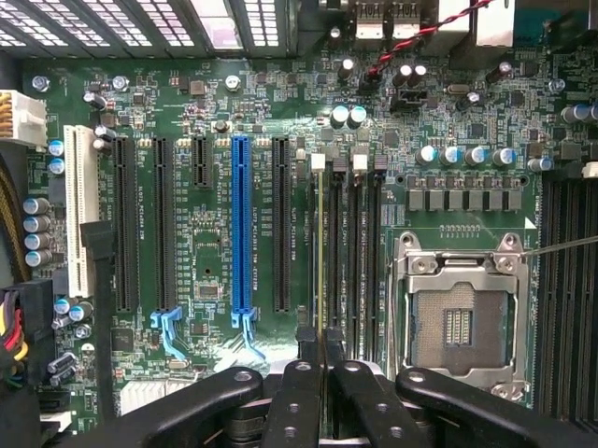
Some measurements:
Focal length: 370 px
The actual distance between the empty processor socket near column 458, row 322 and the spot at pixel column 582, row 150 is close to 114 millimetres.
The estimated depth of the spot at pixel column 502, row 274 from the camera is 196 millimetres.
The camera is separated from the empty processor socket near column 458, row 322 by 198 millimetres.
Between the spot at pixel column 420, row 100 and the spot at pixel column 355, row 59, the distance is 41 millimetres.
